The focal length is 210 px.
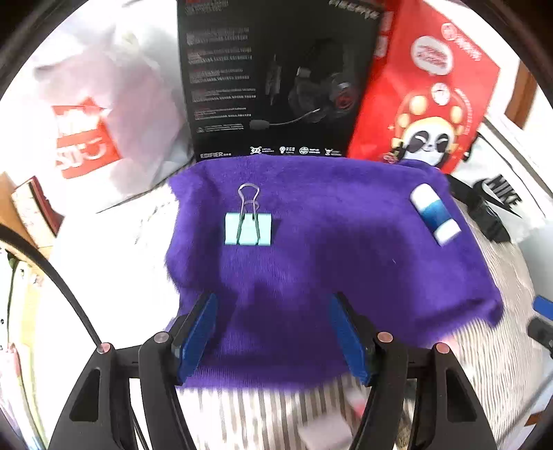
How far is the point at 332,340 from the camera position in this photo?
0.497ft

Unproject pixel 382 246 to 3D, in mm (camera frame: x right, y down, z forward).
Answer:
(115, 7, 203)

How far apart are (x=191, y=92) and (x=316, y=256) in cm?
21.5

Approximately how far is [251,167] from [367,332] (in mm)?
192

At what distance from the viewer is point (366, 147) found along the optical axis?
0.797 feet

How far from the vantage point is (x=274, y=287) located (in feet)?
0.57

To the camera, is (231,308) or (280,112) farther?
(280,112)

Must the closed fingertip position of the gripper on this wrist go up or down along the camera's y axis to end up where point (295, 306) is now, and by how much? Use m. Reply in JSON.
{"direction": "down", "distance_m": 0.019}

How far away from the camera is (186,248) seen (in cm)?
15.5

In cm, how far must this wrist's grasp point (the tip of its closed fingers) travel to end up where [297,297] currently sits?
4.7

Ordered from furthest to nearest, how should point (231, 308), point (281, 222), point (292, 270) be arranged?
point (281, 222), point (292, 270), point (231, 308)

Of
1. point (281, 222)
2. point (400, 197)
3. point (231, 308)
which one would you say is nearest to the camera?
point (231, 308)

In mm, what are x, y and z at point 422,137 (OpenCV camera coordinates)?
(208, -142, 214)

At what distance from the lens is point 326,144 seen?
25.4cm

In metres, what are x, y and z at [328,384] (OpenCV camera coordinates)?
(0.044, 0.113, 0.136)

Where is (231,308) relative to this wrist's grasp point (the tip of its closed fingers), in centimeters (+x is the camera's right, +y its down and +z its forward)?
(-3.3, 2.0, 3.2)

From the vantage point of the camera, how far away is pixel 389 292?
0.576ft

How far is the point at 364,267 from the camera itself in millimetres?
189

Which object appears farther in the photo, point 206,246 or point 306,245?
point 306,245

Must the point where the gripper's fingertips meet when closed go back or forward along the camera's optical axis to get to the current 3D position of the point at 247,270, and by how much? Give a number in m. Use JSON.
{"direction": "forward", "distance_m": 0.051}

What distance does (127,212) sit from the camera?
8.55 inches

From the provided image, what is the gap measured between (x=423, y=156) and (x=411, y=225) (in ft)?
0.40

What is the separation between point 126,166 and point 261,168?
0.15m

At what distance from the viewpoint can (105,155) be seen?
0.14 m

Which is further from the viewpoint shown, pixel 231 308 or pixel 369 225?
pixel 369 225

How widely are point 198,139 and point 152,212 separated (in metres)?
0.10

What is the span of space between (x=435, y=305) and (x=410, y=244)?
7.6cm
